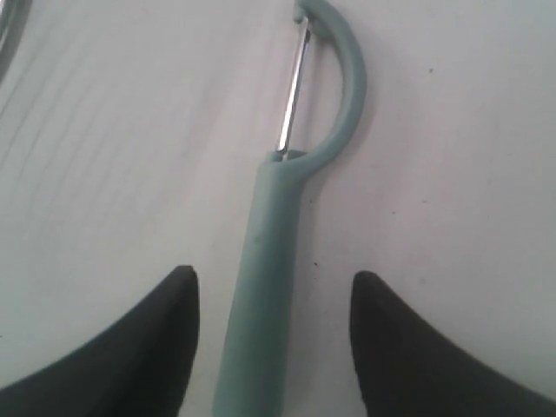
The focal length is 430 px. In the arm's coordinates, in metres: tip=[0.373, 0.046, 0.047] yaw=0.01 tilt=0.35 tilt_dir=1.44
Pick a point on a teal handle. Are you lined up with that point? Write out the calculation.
Teal handle: pixel (270, 261)
Spot straight below the gripper: (269, 283)
Gap right in the picture ≈ 0.000 m
Gap up in the picture ≈ 0.008 m
Picture right, in the arm's axes = (cos(yaw), sin(yaw)) = (cos(0.01), sin(0.01)) = (1.000, 0.010)
Picture up, in the arm's axes = (-sin(yaw), cos(yaw)) = (-0.010, 1.000)
Move = gap right × picture right + gap up × picture up = 0.000 × (1.000, 0.010) + 0.008 × (-0.010, 1.000) = (0.000, 0.008) m
Target = tip + move = (0.373, 0.046) + (0.000, 0.008) = (0.373, 0.054) m
Length of the move = √(0.000² + 0.008²) = 0.008 m
Lined up (within 0.02 m)? 0.008 < 0.02, so yes
